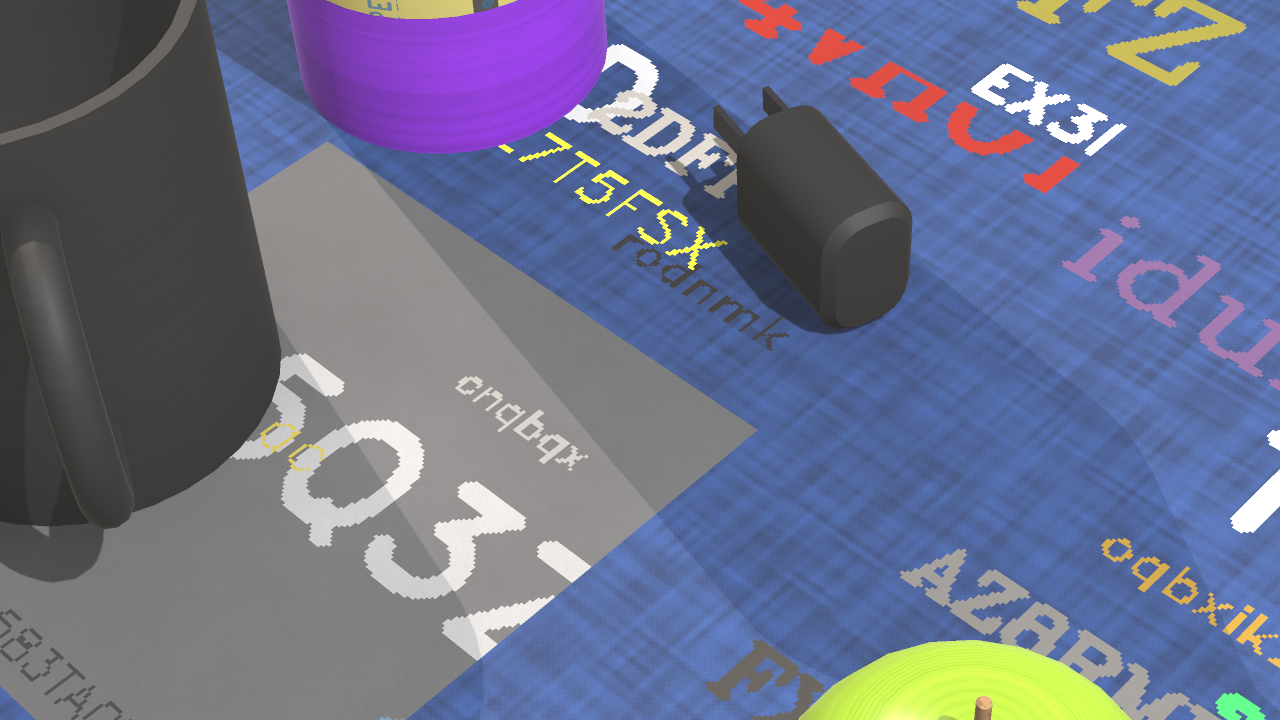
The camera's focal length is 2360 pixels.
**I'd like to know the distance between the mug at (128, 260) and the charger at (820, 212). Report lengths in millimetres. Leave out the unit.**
143

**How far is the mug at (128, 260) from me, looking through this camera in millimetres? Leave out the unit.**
440

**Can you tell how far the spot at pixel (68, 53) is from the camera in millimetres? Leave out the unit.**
495

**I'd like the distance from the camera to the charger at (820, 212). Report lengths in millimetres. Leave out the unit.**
491

